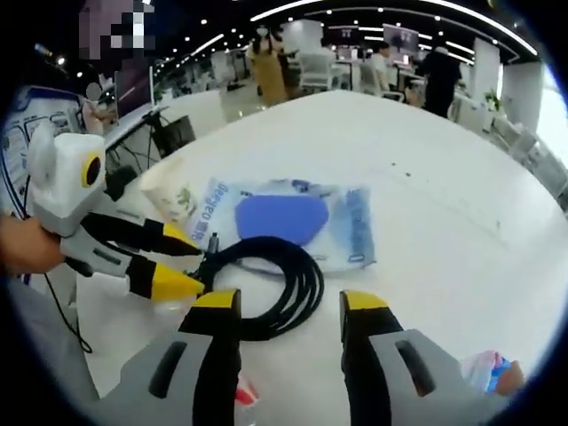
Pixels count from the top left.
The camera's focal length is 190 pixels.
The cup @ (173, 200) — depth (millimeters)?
197
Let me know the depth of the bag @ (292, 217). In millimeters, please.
205
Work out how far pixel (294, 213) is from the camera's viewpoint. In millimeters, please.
208
